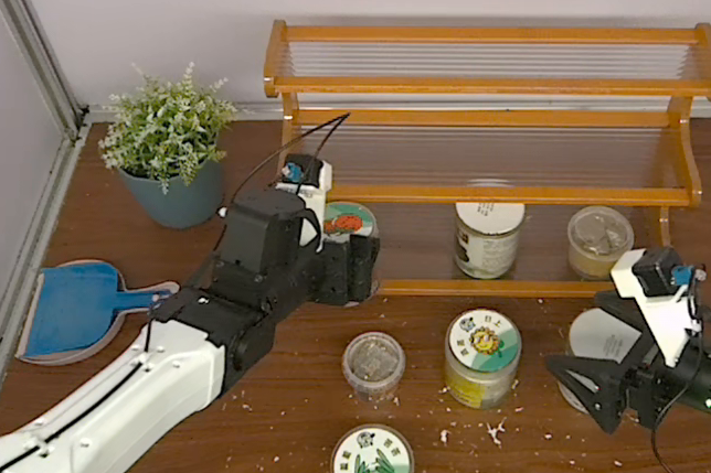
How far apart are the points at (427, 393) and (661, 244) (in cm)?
35.9
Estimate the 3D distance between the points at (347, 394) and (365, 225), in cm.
21.2
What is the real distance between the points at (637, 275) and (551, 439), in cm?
34.9
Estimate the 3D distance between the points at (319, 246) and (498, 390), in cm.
28.2
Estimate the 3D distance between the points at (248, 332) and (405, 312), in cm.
40.2
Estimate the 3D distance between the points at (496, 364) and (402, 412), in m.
0.136
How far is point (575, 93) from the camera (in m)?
0.850
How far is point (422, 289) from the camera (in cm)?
101.7
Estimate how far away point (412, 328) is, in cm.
99.7
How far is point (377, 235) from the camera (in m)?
0.880
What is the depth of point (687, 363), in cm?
64.4
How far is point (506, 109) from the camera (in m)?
1.299
